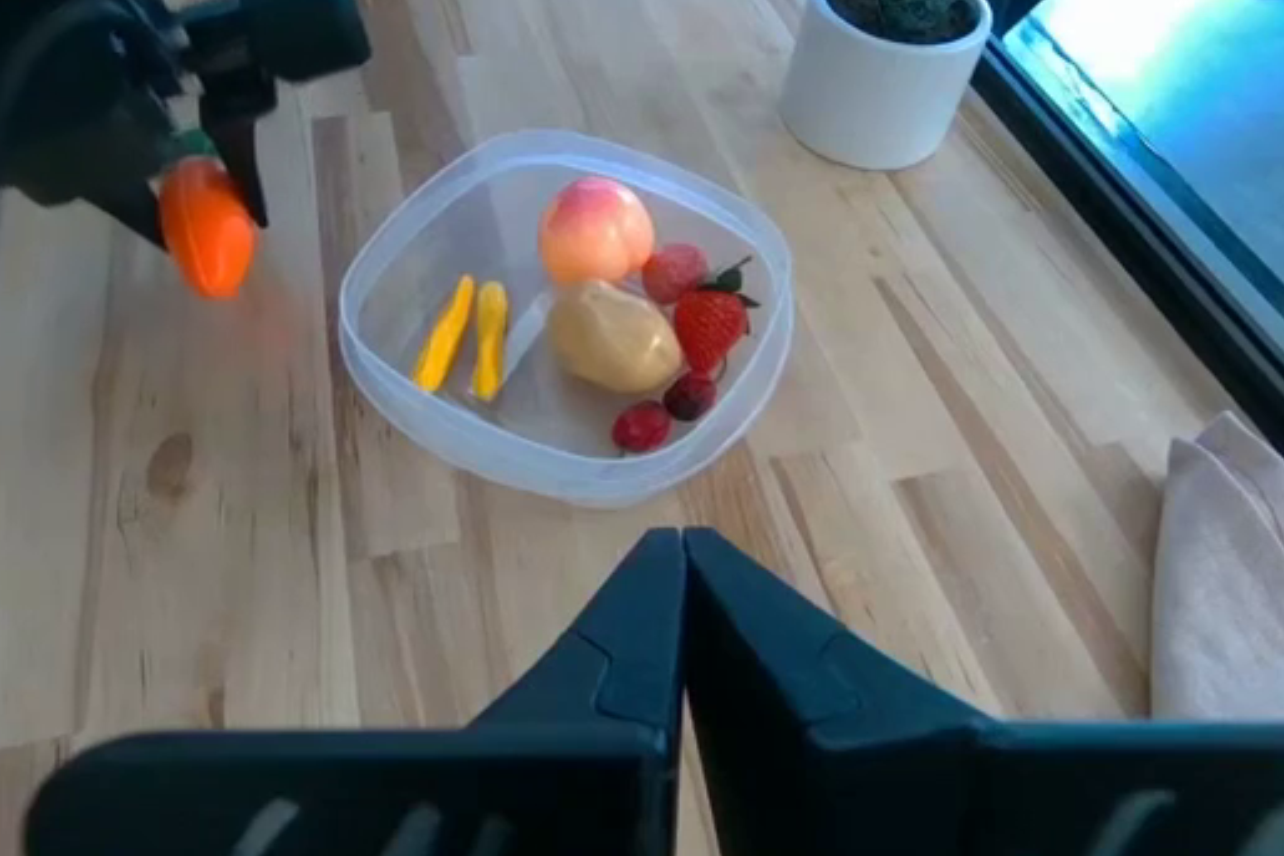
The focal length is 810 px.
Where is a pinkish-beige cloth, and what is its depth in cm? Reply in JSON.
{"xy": [1270, 648], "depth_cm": 30.7}
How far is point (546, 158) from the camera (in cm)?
40.3
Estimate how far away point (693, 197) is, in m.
0.421
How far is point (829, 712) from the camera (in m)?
0.060
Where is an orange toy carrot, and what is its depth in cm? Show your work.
Pixel: (207, 225)
Edge pixels: (168, 248), (244, 206)
Size in pixels = √((244 − 168)² + (248 − 206)²) = 87 px
True size ≈ 3.5 cm
Depth = focal length × true size / size in pixels = 810 × 3.5 / 87 = 32.6 cm
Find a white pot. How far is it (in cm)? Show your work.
Pixel: (877, 88)
Edge pixels: (797, 44), (962, 92)
Size in pixels = √((962 − 797)² + (92 − 44)²) = 172 px
True size ≈ 9.9 cm
Depth = focal length × true size / size in pixels = 810 × 9.9 / 172 = 46.6 cm
